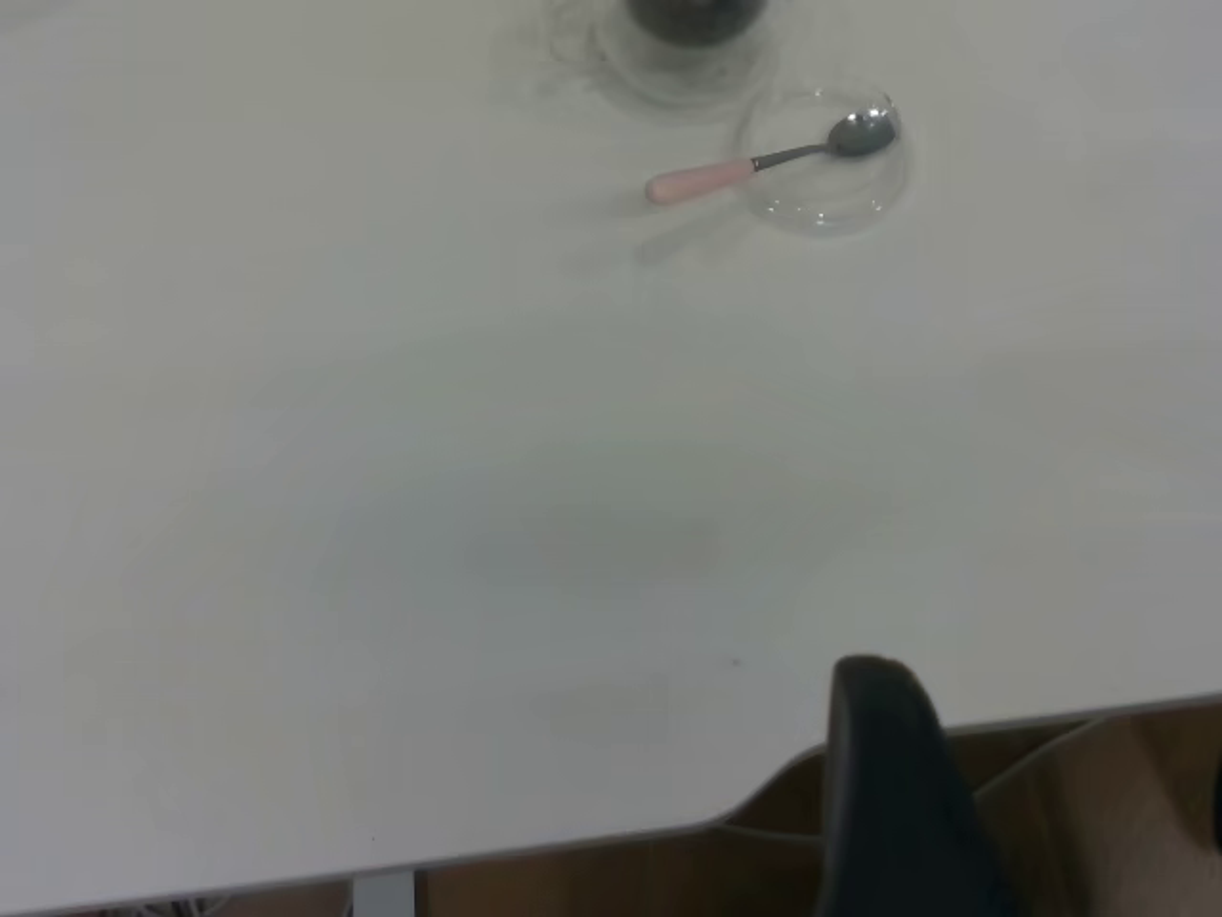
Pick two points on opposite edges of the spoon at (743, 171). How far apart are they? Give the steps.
Real span ~ 13.0 cm
Opposite edges: (652, 201), (893, 123)
Span in the image = sqrt((893 - 652)**2 + (201 - 123)**2) = 253 px
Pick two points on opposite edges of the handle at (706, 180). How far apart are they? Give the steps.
Real span ~ 5.5 cm
Opposite edges: (645, 193), (752, 172)
Span in the image = sqrt((752 - 645)**2 + (193 - 172)**2) = 109 px
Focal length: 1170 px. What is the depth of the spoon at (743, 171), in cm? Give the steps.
Distance from the camera = focal length * real span / span in the image = 1170 * 13.0 / 253 = 60.1 cm
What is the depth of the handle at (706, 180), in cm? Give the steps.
Distance from the camera = focal length * real span / span in the image = 1170 * 5.5 / 109 = 59.0 cm
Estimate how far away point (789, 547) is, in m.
0.498
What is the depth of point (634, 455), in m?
0.517
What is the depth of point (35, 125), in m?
0.599
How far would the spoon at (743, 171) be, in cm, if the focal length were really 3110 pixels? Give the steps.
Distance from the camera = focal length * real span / span in the image = 3110 * 13.0 / 253 = 159.8 cm
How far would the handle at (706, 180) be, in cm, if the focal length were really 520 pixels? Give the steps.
Distance from the camera = focal length * real span / span in the image = 520 * 5.5 / 109 = 26.2 cm
